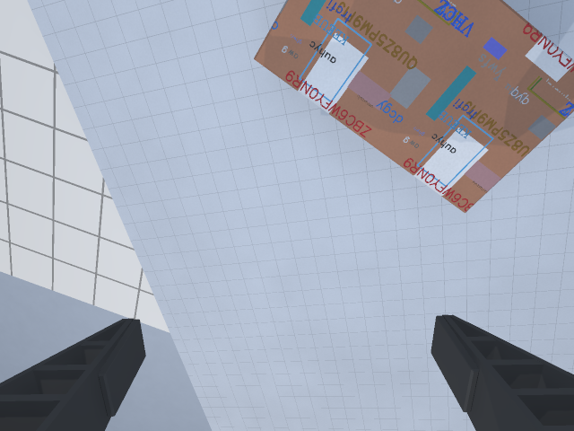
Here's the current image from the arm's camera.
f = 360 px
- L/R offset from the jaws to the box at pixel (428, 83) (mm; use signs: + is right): 50
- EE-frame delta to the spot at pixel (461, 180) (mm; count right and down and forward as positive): 68, -42, 40
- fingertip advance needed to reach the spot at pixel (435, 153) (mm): 41
